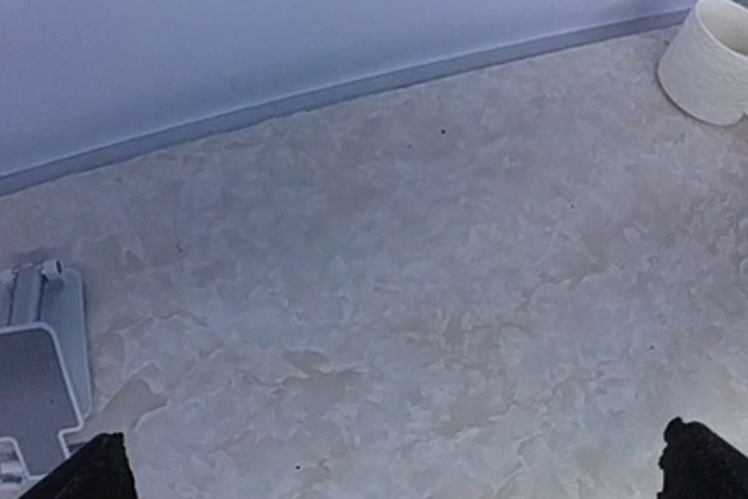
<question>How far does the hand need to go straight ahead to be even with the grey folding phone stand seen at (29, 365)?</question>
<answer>15.8 centimeters.</answer>
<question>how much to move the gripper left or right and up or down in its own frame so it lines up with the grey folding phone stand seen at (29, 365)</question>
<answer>Left: 20.5 centimeters, down: 14.8 centimeters.</answer>
